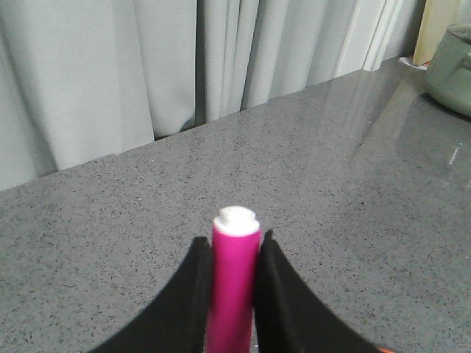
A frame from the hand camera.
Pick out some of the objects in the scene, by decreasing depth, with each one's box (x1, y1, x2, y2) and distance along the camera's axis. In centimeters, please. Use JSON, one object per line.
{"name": "green pot", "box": [425, 24, 471, 117], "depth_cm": 69.9}
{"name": "white curtain", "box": [0, 0, 395, 190], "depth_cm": 38.1}

